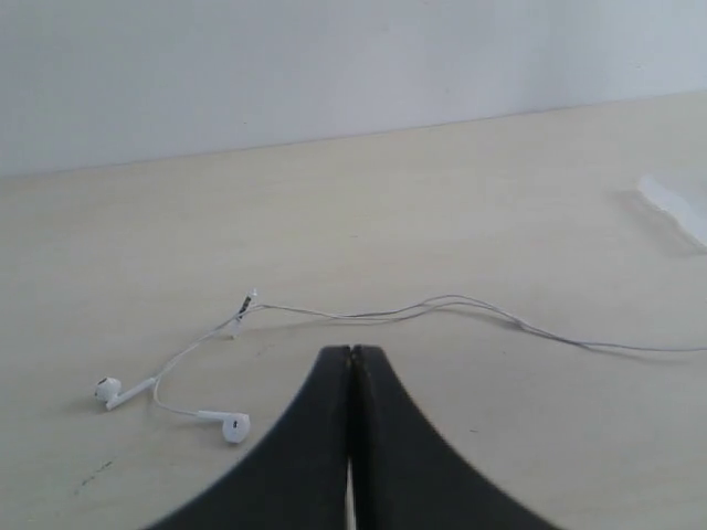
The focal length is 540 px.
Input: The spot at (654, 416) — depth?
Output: Approximately 31.2 cm
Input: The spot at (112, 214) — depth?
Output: Approximately 56.2 cm
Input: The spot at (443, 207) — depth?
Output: Approximately 52.3 cm
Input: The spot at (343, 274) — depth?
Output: Approximately 44.5 cm
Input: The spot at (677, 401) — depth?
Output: Approximately 31.9 cm
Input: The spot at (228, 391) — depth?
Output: Approximately 35.0 cm
